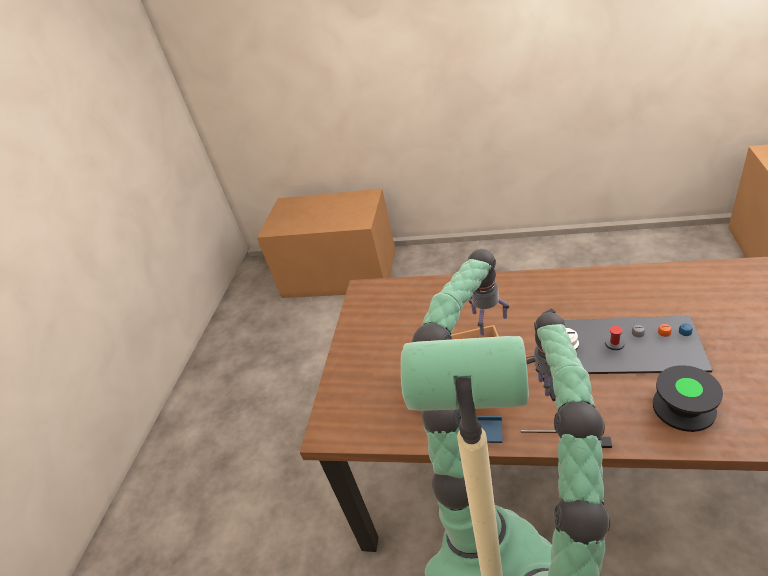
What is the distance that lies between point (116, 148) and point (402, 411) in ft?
7.629

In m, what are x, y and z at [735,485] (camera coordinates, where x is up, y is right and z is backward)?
(-0.866, 1.542, -2.391)

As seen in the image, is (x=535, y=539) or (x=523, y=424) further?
(x=523, y=424)

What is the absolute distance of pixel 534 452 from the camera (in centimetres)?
175.7

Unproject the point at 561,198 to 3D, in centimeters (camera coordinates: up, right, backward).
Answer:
(63.8, 126.6, -388.7)

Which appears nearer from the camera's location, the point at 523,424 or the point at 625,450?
the point at 625,450

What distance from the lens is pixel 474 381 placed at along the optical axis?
85.2 cm

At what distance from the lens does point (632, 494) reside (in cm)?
244.5

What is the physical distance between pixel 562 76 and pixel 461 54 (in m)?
0.634

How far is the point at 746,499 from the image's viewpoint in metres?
2.338

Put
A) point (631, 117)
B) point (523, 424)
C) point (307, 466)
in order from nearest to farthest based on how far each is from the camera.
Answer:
point (523, 424)
point (307, 466)
point (631, 117)

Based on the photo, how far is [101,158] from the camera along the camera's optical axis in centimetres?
299.9

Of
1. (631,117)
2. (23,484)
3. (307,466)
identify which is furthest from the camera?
(631,117)

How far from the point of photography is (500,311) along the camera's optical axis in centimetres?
227.5

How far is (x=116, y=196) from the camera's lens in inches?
122.02

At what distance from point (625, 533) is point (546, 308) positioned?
3.390ft

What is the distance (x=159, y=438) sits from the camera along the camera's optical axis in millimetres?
3218

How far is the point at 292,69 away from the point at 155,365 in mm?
2076

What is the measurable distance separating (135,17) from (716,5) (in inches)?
132.42

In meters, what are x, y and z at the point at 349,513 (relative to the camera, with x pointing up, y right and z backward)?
(-0.933, -0.143, -2.254)

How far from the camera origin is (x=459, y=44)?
3303mm

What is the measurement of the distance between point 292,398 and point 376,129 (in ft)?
6.170

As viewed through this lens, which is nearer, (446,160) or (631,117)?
(631,117)
